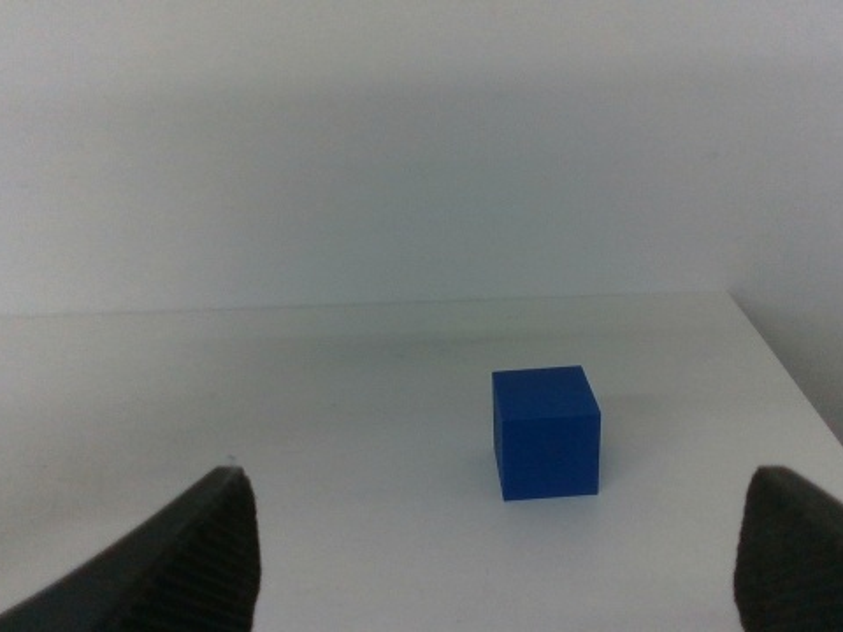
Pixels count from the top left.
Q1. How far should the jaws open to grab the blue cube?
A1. about 54mm

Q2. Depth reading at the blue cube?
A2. about 395mm

